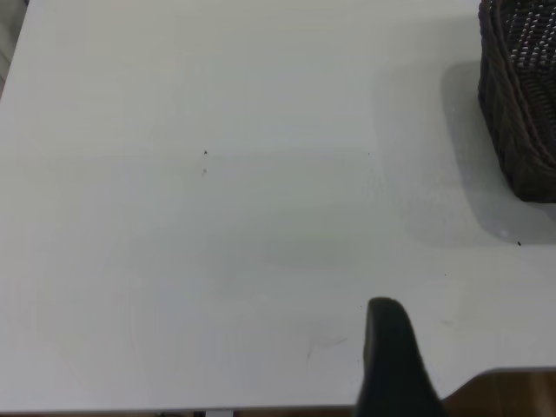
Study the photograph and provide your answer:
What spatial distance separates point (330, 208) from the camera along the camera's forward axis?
1.549ft

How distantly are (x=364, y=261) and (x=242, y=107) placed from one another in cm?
19.9

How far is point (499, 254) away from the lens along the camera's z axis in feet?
1.46

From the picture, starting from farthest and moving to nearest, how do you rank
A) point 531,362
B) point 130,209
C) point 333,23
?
point 333,23
point 130,209
point 531,362

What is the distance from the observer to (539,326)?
0.42 meters

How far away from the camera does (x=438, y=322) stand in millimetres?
420

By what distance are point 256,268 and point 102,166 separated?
0.18 meters

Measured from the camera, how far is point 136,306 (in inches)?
17.28

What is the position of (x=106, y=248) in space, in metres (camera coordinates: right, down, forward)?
(-0.154, 0.029, 0.465)

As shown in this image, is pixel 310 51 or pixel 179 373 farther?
pixel 310 51

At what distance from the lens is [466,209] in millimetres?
466

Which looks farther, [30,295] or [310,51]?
[310,51]

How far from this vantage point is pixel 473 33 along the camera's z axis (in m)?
0.56

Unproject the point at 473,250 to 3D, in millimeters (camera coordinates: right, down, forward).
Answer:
(158, 30, 448)

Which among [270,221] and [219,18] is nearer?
[270,221]

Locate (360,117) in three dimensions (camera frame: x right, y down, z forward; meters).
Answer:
(0.074, -0.095, 0.517)

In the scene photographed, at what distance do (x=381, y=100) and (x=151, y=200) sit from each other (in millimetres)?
242

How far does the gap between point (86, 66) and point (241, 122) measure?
18.3 cm

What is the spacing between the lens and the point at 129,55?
0.57m

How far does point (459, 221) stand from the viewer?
461 mm

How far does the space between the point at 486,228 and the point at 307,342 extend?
0.18m

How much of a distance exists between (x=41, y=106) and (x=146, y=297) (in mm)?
243

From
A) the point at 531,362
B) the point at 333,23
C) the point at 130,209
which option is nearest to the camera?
the point at 531,362
